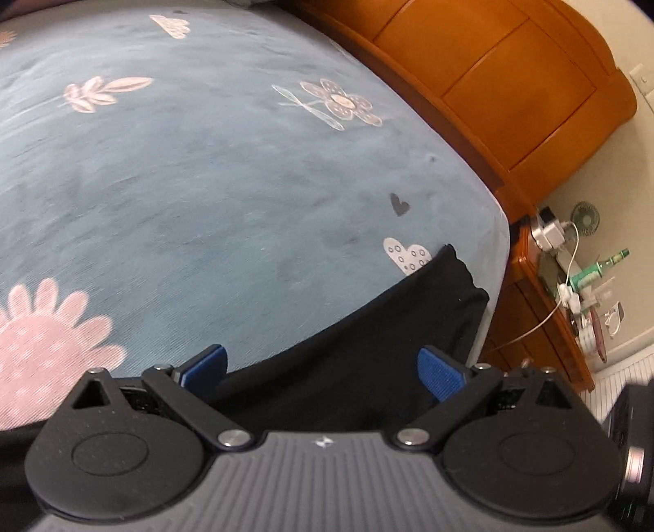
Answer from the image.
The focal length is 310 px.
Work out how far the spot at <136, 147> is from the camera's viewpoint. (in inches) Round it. 8 in
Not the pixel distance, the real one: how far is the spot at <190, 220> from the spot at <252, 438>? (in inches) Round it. 7 in
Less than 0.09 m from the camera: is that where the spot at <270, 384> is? no
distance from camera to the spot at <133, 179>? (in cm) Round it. 18 cm
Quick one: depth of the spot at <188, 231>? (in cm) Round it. 19 cm
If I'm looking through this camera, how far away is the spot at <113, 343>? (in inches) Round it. 5 in
